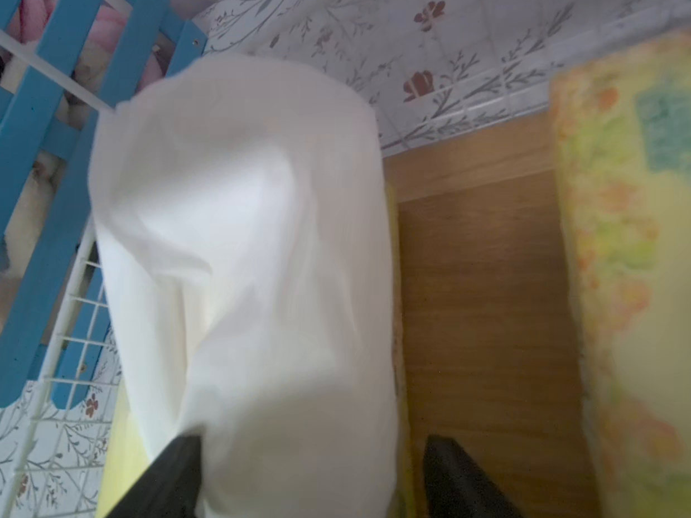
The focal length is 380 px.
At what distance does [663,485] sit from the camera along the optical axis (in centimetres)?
5.9

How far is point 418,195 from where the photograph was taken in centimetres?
15.2

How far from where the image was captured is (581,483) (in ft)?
0.327

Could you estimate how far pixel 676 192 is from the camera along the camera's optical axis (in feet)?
0.217

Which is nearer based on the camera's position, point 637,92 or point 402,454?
point 637,92

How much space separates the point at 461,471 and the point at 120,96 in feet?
0.990

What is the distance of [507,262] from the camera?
0.127m

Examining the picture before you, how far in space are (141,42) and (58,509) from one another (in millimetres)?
309

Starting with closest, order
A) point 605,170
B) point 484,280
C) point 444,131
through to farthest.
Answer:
point 605,170
point 484,280
point 444,131

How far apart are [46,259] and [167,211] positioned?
0.656ft

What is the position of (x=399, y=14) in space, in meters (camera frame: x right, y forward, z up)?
(0.029, 0.205, 0.125)

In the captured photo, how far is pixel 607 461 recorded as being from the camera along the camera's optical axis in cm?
6.7

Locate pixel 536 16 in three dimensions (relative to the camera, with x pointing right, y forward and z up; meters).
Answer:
(0.079, 0.162, 0.095)

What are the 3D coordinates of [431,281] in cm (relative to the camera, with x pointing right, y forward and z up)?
(3.0, 13.7, -0.7)

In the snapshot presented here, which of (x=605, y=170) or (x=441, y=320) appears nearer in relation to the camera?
(x=605, y=170)

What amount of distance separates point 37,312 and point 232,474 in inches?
8.87

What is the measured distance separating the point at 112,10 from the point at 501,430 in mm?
345

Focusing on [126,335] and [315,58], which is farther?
[315,58]

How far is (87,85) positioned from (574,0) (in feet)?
0.958

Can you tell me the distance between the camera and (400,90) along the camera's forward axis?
0.613 ft

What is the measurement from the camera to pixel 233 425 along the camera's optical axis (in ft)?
0.266

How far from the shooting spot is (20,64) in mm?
214

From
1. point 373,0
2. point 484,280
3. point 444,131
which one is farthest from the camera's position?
point 373,0
